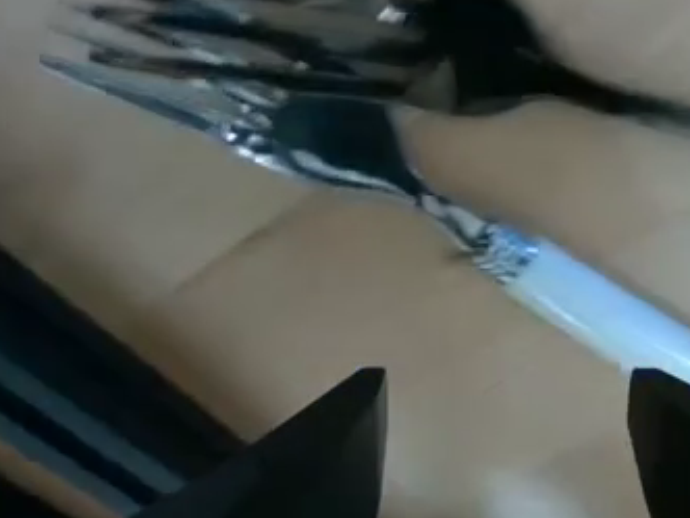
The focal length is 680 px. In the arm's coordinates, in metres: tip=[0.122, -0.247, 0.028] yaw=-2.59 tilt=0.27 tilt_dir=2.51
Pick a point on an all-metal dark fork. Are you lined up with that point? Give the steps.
All-metal dark fork: at (427, 38)
Going straight down, the gripper lands at: (474, 266)
Offset right in the image ≈ -0.009 m
Offset up in the image ≈ 0.048 m
Image right, in the arm's axes = (cos(yaw), sin(yaw)) = (cos(-2.59), sin(-2.59)) = (-0.852, -0.524)
Image up, in the arm's axes = (-sin(yaw), cos(yaw)) = (0.524, -0.852)
Move = offset right × image right + offset up × image up = -0.009 × (-0.852, -0.524) + 0.048 × (0.524, -0.852) = (0.033, -0.036) m
Target = tip + move = (0.122, -0.247) + (0.033, -0.036) = (0.155, -0.283) m
Distance to move = √(0.033² + (-0.036)²) = 0.049 m
Lined up (within 0.02 m)? 0.049 ≥ 0.02, so no
